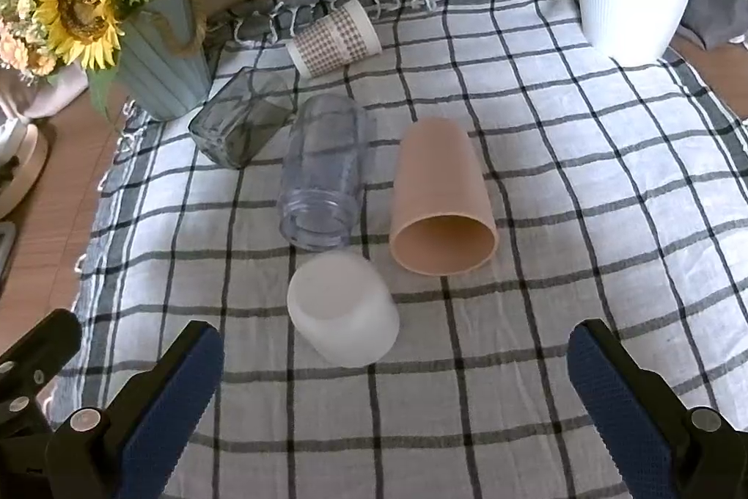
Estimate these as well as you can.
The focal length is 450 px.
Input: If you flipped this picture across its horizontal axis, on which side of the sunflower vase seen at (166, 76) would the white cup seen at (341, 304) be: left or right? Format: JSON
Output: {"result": "right"}
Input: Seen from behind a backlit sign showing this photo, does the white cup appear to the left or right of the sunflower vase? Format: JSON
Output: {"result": "left"}
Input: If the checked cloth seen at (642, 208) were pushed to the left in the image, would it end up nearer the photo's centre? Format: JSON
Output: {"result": "yes"}
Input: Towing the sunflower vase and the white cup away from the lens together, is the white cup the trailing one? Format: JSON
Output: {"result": "yes"}
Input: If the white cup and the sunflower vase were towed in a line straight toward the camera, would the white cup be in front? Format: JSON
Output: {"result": "yes"}
